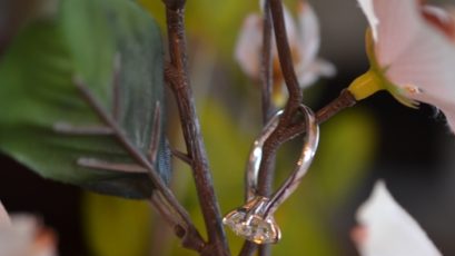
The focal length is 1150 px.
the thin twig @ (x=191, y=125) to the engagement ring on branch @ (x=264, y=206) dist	1.9 cm
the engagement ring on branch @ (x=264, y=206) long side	2.4 cm
